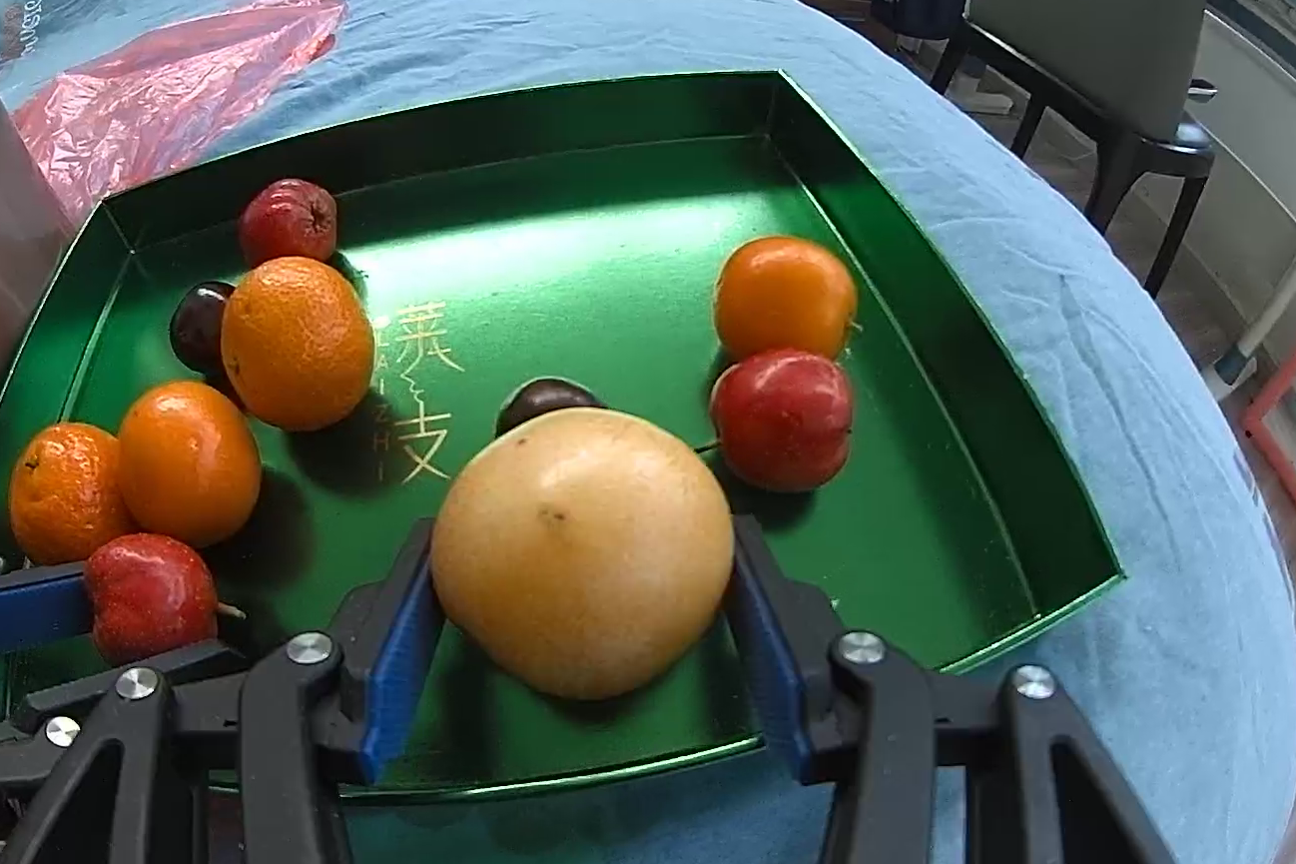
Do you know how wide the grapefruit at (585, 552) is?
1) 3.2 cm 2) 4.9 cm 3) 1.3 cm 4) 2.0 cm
2
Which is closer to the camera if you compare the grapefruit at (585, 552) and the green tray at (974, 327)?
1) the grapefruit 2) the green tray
1
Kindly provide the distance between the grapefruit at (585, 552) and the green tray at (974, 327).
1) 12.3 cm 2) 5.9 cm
1
